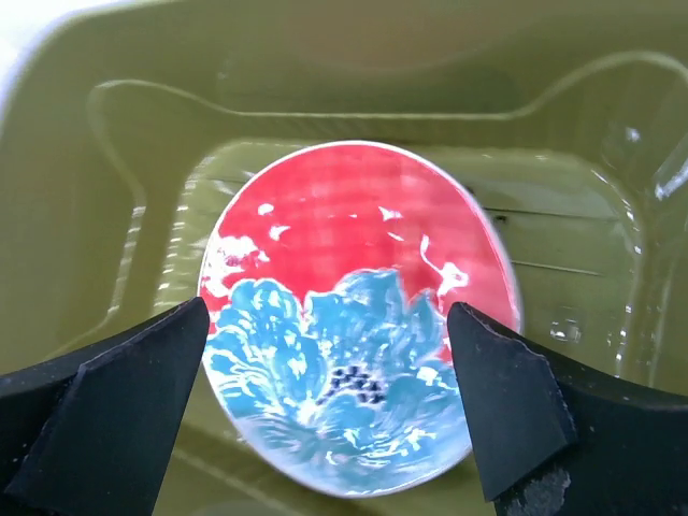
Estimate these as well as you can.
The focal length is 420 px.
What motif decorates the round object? A large blue flower
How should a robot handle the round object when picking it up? Grip it gently but securely by its rim, since its glossy surface could be slippery.
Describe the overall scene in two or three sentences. A round, glossy red plate with a large blue flower on it lies in an olive-green basin or tub. Two black gripper fingers reach in from the lower left and lower right, overlapping the plate in the view. The basin's surface is shiny, with bright reflections in places.
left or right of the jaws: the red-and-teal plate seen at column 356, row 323 Right.
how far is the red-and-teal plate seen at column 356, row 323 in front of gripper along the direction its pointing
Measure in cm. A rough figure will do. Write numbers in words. Three centimetres.
